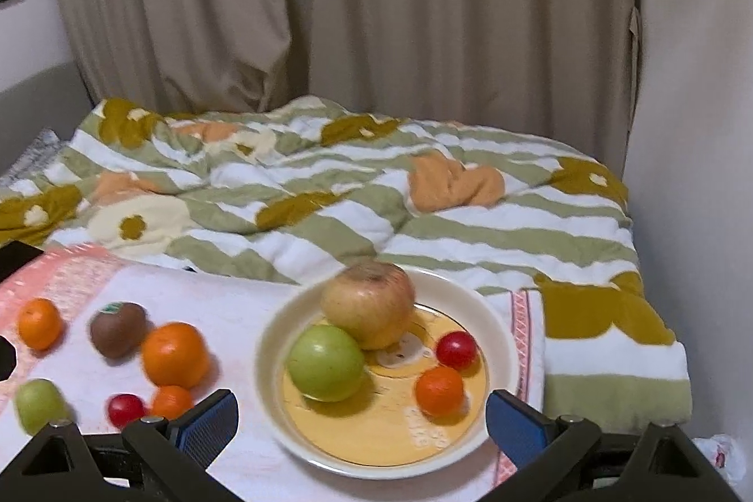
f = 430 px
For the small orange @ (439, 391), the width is 36 millimetres.
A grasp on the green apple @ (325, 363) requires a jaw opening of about 53 millimetres.
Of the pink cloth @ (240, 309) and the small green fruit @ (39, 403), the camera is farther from the pink cloth.
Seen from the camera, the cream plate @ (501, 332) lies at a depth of 317 millimetres.
